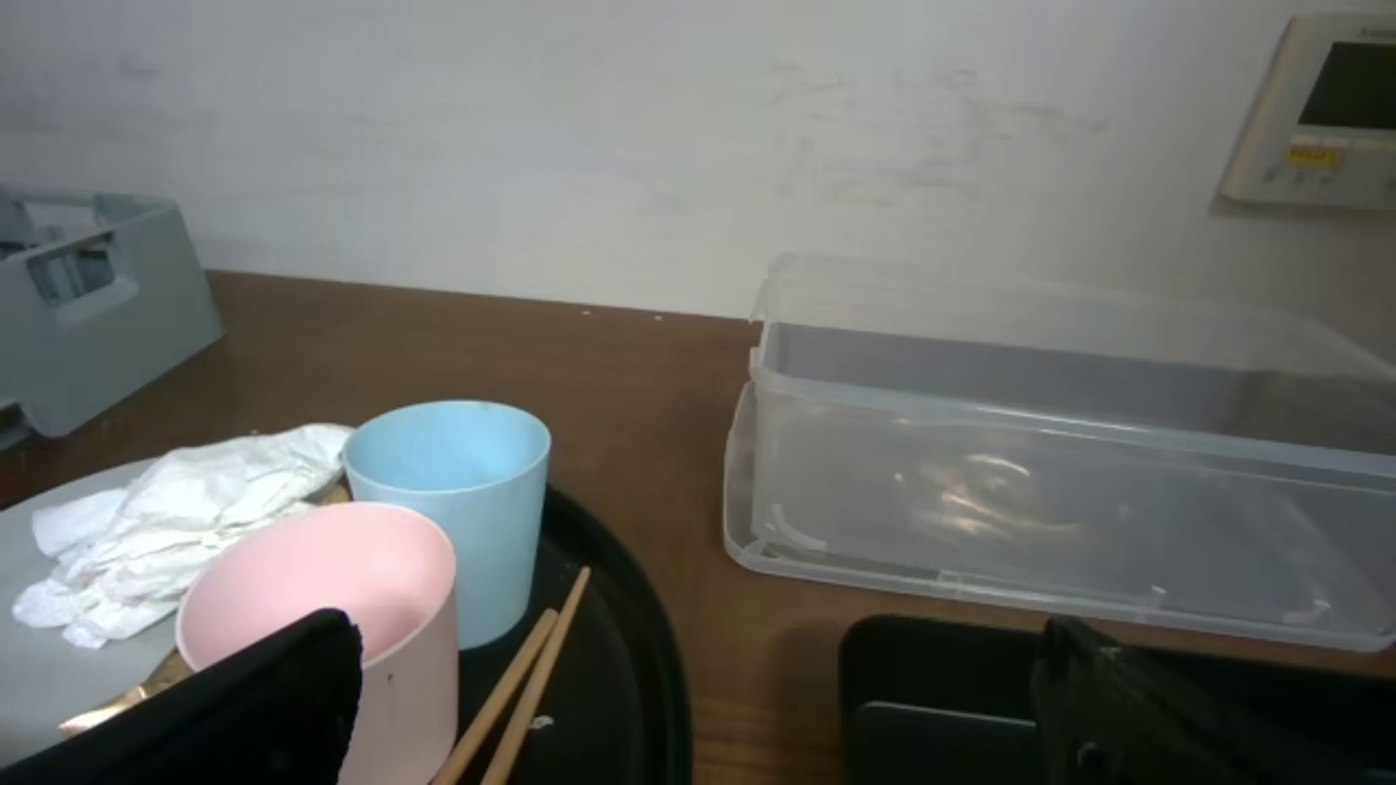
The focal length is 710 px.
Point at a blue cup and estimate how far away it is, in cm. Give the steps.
Position in the image: (448, 459)
Edges: (410, 406), (531, 577)
Size in the image = √((531 - 410)² + (577 - 406)²) = 209 px
True size ≈ 8.8 cm
Depth = focal length · true size / size in the image = 710 · 8.8 / 209 = 29.9 cm
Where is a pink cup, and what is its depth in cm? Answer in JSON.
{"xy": [356, 557], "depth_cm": 24.4}
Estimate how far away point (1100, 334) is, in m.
0.44
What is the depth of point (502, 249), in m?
0.63
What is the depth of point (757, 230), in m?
0.60
